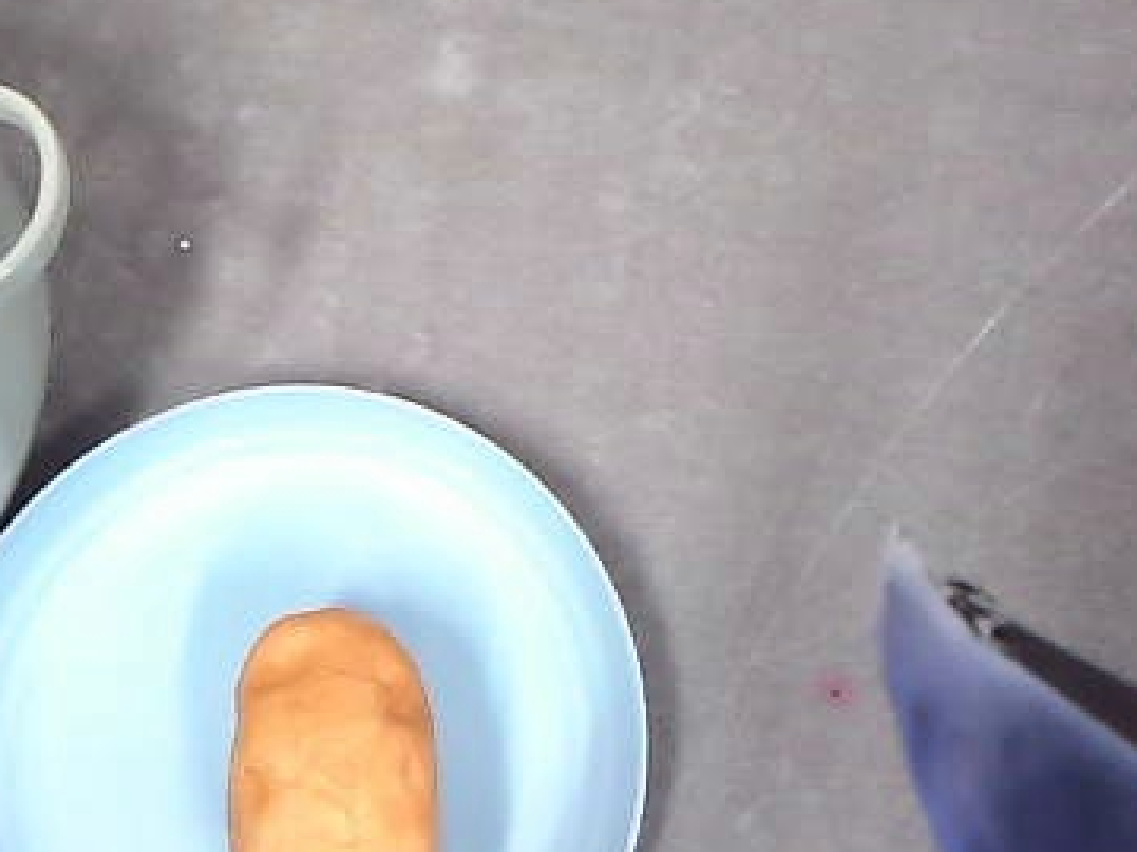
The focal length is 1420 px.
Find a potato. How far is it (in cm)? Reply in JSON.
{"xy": [330, 761], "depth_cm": 34.9}
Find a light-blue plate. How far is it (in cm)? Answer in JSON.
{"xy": [77, 711], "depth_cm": 41.4}
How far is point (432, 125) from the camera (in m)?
0.500
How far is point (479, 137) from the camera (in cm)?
49.5
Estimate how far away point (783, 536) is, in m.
0.424
